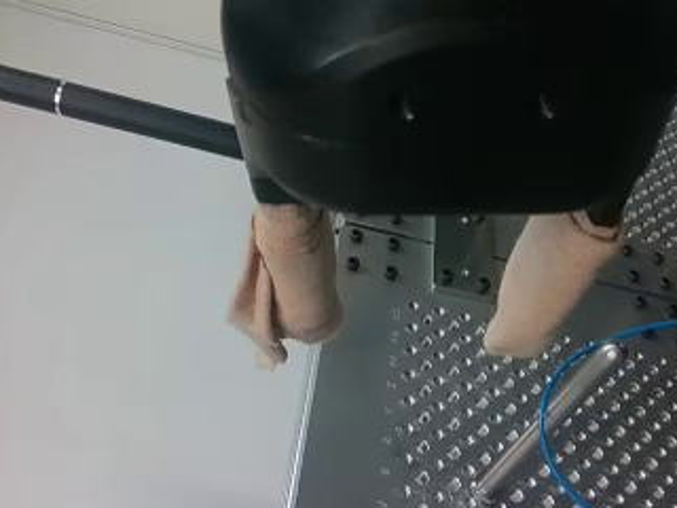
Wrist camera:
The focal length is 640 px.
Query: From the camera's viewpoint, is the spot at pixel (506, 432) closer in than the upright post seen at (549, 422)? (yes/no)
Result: No
